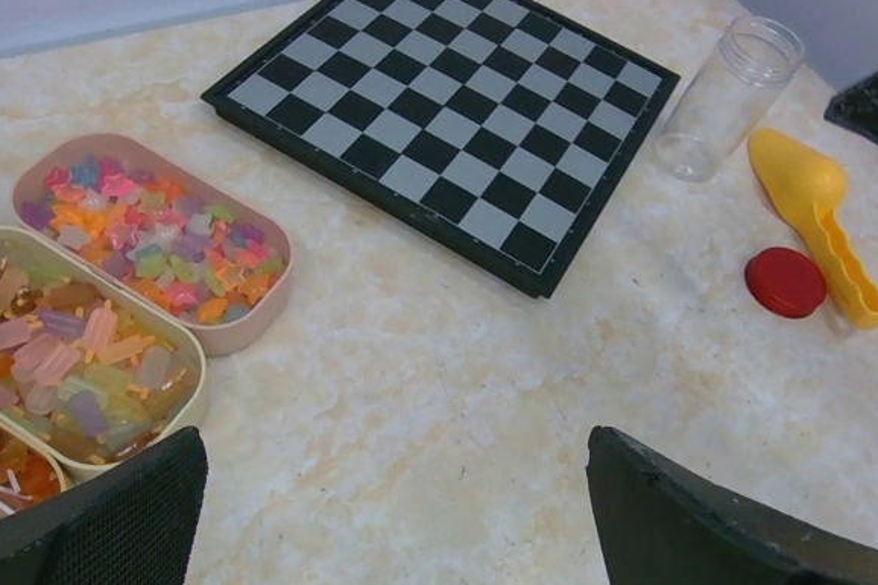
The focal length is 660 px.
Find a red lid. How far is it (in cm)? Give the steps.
Pixel: (781, 274)
Opposite edges: (758, 255), (813, 310)
Size in pixels = sqrt((813 - 758)^2 + (310 - 255)^2) = 78 px
Real size ≈ 6.1 cm
Distance from the camera = focal length * real size / size in pixels = 660 * 6.1 / 78 = 51.6 cm
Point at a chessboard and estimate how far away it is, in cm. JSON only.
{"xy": [454, 101], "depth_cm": 56.1}
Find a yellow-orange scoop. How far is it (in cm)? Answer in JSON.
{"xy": [804, 177], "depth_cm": 56.5}
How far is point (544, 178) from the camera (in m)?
0.534
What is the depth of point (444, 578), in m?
0.393
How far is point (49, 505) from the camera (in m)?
0.096
